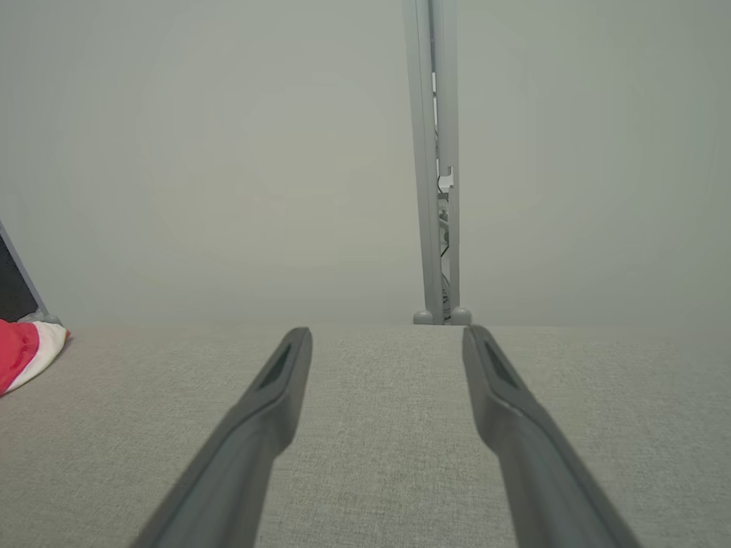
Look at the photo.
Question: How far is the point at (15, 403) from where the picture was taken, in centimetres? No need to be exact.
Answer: approximately 38 cm

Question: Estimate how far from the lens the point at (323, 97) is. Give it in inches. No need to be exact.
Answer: approximately 24 in

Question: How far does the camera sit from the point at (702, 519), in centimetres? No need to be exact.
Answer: approximately 19 cm

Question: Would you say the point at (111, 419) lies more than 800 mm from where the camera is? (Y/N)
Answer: N

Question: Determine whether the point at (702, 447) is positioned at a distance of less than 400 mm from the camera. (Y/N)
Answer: Y

